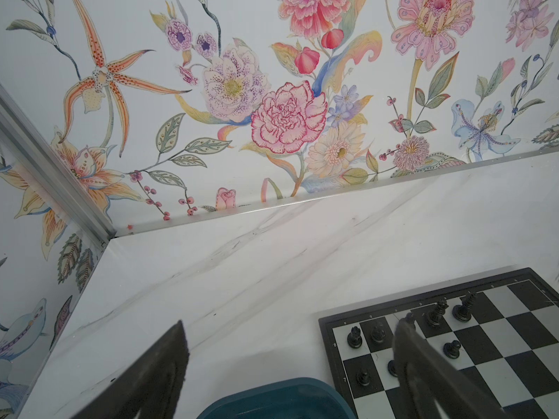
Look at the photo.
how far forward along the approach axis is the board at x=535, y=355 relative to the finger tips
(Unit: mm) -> 101 mm
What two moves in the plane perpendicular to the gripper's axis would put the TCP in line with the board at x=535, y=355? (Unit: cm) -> Right: 27.9 cm, then down: 17.6 cm
